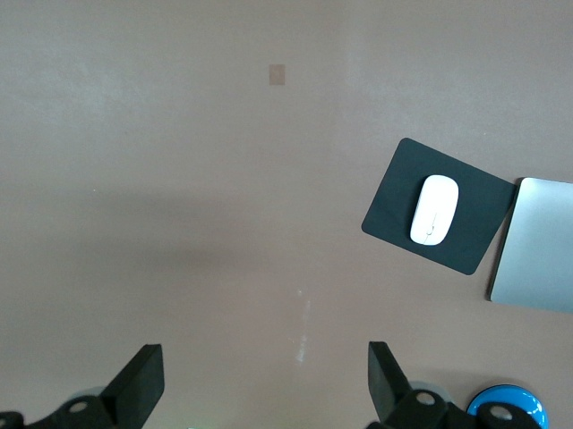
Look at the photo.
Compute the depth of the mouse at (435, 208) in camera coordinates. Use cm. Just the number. 53.0
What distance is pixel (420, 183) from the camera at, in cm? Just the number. 54.7
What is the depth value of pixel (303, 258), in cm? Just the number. 57.6
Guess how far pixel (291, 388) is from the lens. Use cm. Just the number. 62.6
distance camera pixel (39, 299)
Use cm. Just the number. 60.4
